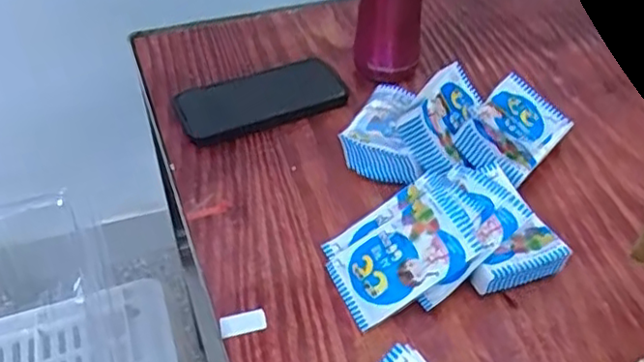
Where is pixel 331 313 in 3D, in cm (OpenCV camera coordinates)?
(0.7, 9.6, 47.0)

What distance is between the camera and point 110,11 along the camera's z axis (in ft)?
2.274

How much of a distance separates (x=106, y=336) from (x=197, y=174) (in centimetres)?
26.7

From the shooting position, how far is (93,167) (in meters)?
1.116

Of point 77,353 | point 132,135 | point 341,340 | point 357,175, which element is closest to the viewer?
point 341,340

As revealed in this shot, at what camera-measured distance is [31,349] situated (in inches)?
28.57

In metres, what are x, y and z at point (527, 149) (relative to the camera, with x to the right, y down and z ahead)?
(0.179, -0.027, 0.564)

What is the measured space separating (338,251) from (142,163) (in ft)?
2.363

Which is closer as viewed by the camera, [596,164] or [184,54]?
[596,164]

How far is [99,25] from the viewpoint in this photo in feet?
2.356

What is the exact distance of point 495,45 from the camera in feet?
2.413

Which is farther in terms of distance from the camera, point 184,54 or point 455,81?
point 184,54

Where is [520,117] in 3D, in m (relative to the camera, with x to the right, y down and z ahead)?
(0.181, -0.058, 0.589)

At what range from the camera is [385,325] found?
0.458 m

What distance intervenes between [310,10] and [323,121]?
0.730 ft

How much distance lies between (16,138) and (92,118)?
4.68 inches

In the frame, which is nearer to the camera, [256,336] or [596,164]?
[256,336]

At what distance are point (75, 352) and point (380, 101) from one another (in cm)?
43.6

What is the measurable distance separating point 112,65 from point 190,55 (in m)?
0.184

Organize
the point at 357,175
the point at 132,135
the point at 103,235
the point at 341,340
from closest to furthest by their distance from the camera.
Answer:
the point at 341,340 → the point at 357,175 → the point at 132,135 → the point at 103,235

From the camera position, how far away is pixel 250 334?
456mm

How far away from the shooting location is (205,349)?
115.9 centimetres

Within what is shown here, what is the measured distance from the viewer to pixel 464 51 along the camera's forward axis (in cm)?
73.8
